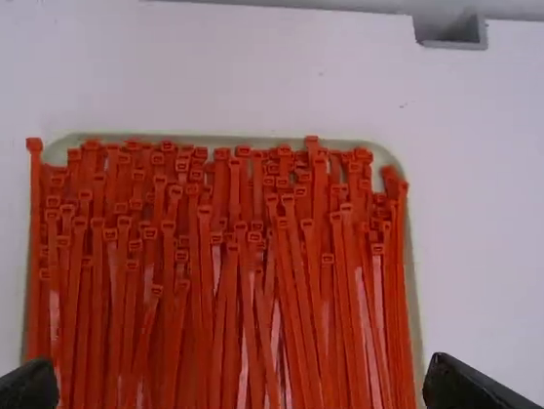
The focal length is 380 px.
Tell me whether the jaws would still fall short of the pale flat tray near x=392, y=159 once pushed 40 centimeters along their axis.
No.
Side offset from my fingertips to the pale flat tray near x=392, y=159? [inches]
Something like 4.4 inches to the right.
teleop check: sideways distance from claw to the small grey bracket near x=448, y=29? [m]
For the small grey bracket near x=448, y=29: 0.186 meters to the right.
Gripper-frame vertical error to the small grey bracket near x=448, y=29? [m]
The up/down offset of the small grey bracket near x=448, y=29 from the tool axis, in the gripper's own frame, is 0.091 meters up.
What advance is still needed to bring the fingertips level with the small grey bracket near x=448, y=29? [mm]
315 millimeters in the pointing direction.
